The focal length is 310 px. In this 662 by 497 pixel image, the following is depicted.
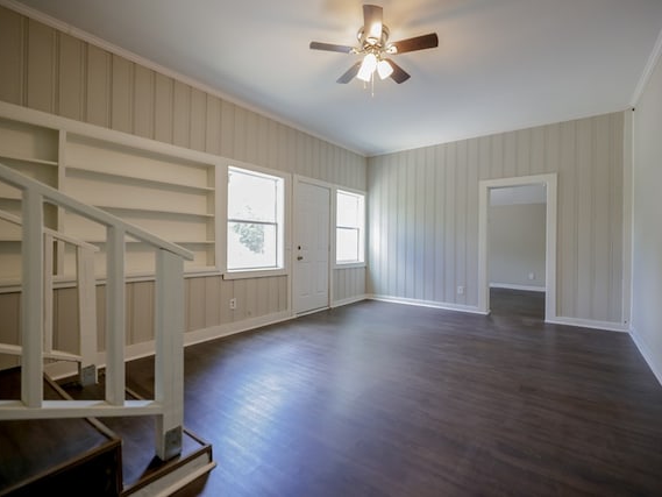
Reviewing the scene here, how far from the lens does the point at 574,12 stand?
7.07ft

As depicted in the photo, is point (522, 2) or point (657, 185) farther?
point (657, 185)

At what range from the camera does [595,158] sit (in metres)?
3.86

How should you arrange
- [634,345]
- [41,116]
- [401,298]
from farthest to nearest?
[401,298] → [634,345] → [41,116]

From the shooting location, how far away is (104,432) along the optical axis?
138cm

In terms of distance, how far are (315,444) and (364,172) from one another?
509 cm

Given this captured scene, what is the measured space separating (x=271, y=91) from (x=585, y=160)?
13.6ft

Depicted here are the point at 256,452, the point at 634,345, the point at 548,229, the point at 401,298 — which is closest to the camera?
the point at 256,452

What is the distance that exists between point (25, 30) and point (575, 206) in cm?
596

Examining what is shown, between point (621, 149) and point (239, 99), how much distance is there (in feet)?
15.8

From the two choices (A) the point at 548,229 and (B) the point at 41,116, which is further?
(A) the point at 548,229

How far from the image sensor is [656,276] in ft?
8.36

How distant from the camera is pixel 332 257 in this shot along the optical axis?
526cm

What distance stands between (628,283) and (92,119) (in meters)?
6.02

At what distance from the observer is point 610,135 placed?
3755 millimetres

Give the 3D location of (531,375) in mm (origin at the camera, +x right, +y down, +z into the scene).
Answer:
(1705, 1075, 2515)

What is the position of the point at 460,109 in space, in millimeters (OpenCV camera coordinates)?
(1664, -1775, 3838)

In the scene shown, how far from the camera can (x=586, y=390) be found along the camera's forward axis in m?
2.24

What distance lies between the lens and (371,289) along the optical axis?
6.08m

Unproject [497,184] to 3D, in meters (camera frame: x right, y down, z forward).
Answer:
(2.56, -0.98, 4.56)

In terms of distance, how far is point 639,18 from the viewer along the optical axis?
218cm

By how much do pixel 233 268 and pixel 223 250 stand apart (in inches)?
12.0

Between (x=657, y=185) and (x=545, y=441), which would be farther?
(x=657, y=185)
